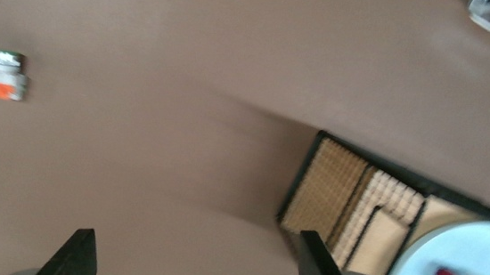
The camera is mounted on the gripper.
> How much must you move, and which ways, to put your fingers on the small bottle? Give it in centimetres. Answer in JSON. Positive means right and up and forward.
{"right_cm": -27.3, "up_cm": 9.4, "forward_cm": 29.8}
